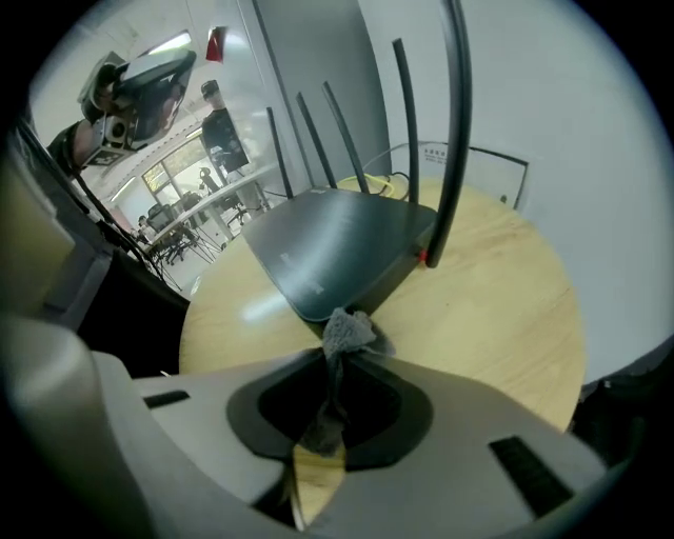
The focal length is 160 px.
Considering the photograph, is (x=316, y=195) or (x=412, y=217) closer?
(x=412, y=217)

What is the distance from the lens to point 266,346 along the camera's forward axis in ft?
0.449

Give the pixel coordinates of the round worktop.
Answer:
(506,316)

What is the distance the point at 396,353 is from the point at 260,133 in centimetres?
68.5

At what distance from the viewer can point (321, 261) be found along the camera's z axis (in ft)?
0.449

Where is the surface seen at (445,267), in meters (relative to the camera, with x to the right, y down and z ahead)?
(0.117, 0.002, 0.150)

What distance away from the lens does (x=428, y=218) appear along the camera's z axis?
0.475 feet

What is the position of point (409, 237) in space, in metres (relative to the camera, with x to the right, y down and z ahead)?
(0.065, -0.026, 0.132)

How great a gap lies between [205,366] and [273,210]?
0.261 metres

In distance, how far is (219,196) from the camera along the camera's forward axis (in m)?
0.823

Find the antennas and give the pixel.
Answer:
[454,127]

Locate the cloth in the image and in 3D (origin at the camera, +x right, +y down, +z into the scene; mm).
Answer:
[343, 332], at (5, 43, 99)

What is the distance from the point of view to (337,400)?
92 mm

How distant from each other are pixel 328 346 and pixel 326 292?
1.49 inches

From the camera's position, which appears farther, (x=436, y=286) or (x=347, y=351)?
(x=436, y=286)

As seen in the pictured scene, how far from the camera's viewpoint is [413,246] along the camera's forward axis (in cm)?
12.7

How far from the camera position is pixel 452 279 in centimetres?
13.9

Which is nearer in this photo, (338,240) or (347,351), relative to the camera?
(347,351)

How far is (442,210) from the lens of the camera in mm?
98

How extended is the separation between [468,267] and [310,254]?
168mm
